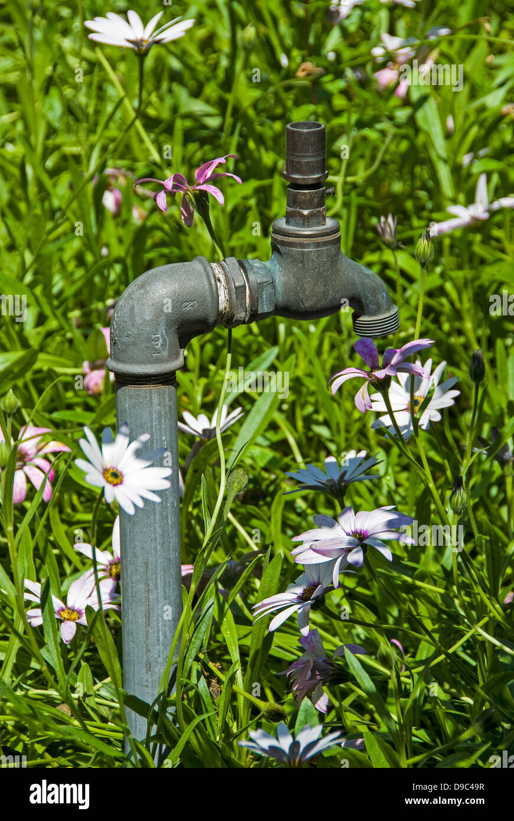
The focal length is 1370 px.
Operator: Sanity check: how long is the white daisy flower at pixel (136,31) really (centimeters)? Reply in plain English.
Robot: 5.8 centimeters, roughly.
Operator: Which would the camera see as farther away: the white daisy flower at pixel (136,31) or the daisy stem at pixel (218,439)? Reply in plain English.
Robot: The white daisy flower.
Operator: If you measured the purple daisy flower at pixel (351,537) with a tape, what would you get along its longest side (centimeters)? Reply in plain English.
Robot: Roughly 5.5 centimeters.
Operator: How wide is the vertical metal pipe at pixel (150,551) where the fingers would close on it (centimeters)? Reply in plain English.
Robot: Just about 2.6 centimeters.
